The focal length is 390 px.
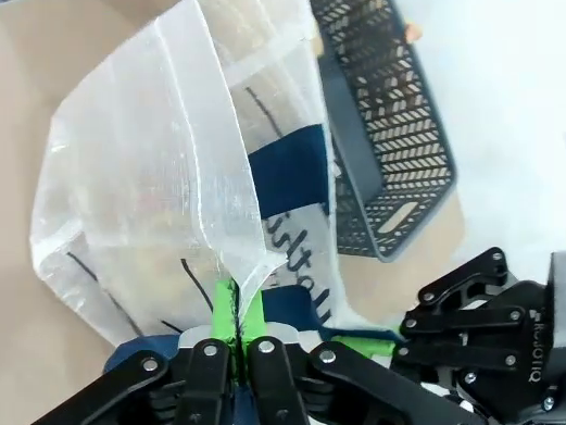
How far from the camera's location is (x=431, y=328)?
0.18 m

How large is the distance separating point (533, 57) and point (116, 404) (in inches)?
50.21

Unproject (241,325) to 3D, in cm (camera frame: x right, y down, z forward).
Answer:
(-1.3, 3.7, 12.5)

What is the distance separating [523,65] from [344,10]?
2.739 feet

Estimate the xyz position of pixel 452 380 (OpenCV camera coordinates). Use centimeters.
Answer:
(8.4, 8.3, 17.0)

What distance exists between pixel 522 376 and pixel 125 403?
0.16 metres

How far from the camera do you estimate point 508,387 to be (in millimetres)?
147

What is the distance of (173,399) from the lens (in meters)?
0.10

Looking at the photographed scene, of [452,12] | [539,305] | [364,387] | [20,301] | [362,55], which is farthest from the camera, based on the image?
[452,12]

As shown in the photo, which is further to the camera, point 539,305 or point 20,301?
point 20,301

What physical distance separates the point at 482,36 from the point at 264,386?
1.26 meters

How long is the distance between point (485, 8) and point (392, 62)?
31.21 inches

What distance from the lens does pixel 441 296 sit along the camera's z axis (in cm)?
19.6

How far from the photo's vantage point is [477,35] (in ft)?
3.39

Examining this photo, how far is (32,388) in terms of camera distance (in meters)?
0.28

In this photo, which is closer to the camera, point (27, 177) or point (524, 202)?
point (27, 177)

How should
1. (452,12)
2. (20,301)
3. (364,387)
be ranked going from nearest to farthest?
1. (364,387)
2. (20,301)
3. (452,12)

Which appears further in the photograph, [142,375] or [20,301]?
[20,301]

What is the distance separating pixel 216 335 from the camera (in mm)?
116

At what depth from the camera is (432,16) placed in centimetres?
109.2

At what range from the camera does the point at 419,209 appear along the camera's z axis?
46.9 centimetres

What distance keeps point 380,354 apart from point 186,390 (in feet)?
0.44

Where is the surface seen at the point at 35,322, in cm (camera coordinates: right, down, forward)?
(-21.3, 9.8, 28.6)
